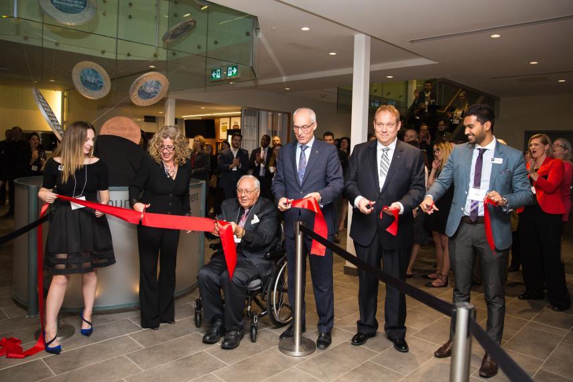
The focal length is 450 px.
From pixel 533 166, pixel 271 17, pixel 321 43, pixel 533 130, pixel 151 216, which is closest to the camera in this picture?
pixel 151 216

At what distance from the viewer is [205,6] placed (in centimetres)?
572

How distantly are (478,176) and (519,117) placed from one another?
38.2 ft

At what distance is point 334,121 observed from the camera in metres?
15.9

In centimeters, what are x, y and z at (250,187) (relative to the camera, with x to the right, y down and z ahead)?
(-28, -2, 354)

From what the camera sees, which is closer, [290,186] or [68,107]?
[290,186]

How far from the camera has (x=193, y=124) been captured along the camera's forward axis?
17.4 meters

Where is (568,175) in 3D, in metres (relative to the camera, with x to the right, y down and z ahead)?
(2.89, -0.15, 4.63)

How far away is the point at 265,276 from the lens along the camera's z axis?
3.50 m

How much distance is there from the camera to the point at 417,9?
500 cm

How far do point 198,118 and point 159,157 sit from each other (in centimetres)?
1454

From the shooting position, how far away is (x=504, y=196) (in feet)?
9.46

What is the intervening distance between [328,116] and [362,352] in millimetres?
12894

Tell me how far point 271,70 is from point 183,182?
6594mm

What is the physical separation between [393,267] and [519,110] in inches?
463

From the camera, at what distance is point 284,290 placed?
3.76 m

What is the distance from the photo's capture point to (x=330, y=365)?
10.2 feet

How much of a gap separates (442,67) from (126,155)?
620 cm

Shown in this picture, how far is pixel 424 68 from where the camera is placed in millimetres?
8367

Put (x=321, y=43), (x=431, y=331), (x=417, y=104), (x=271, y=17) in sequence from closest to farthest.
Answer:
1. (x=431, y=331)
2. (x=271, y=17)
3. (x=321, y=43)
4. (x=417, y=104)

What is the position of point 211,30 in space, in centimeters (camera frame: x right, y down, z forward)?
(-101, -216, 608)

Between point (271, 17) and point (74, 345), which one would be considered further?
point (271, 17)
